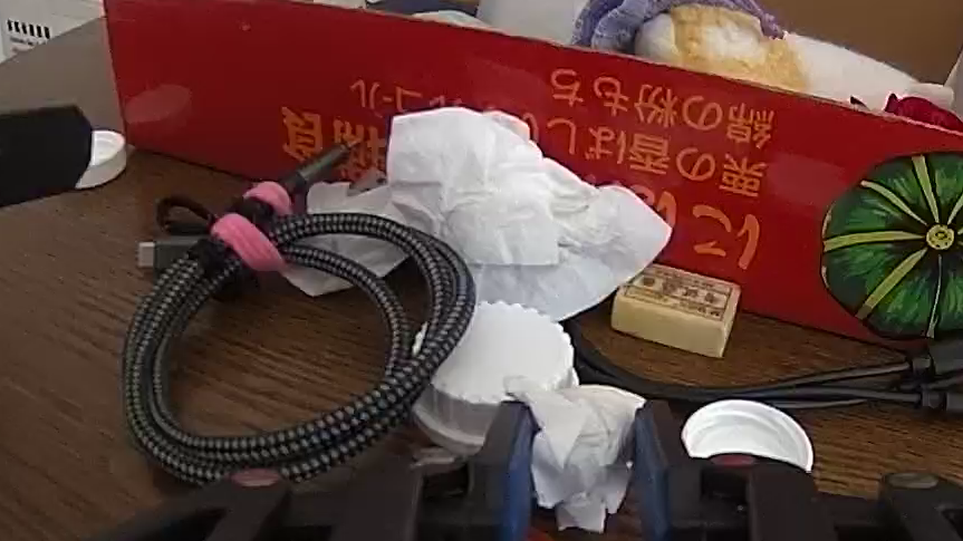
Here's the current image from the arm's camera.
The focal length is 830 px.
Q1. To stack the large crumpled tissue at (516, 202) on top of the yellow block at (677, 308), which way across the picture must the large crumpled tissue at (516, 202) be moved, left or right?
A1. right

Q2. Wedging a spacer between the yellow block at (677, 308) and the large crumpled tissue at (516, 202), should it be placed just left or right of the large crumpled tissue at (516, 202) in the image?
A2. right

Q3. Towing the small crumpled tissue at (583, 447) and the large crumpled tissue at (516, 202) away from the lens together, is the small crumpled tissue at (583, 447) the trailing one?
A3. yes

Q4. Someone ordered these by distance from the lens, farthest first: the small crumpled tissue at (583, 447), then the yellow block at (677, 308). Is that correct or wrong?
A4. wrong

